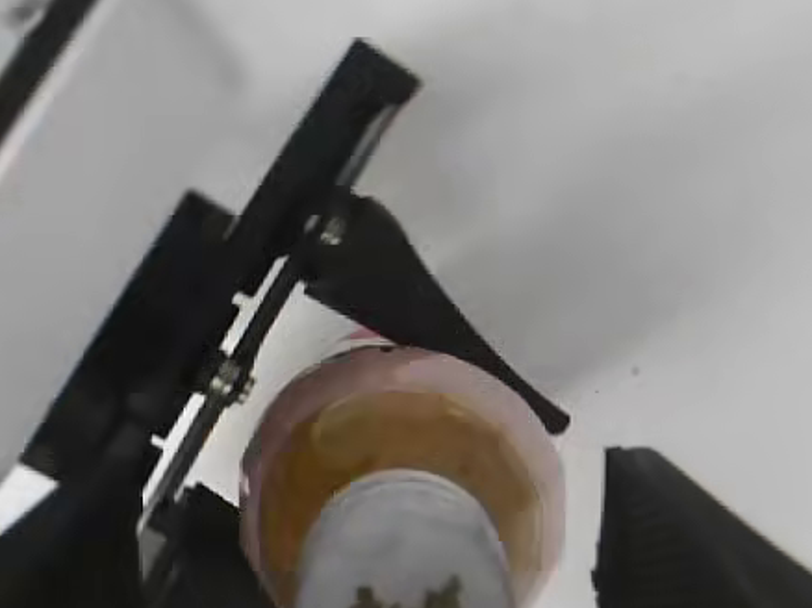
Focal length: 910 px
L/R offset to the white cap located at [406, 605]: 3 millimeters to the right
gripper-frame offset to the bottle located at [403, 492]: 4 millimeters to the right, 6 millimeters up and 2 millimeters back
